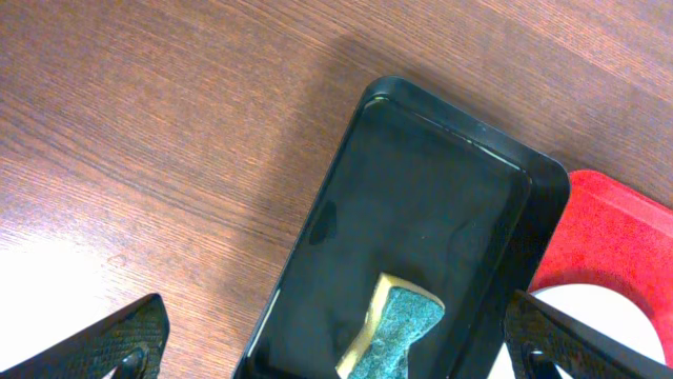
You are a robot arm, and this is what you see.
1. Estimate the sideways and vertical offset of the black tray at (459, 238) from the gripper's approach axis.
10.8 cm to the right and 9.9 cm down
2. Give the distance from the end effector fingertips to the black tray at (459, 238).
23.4 cm
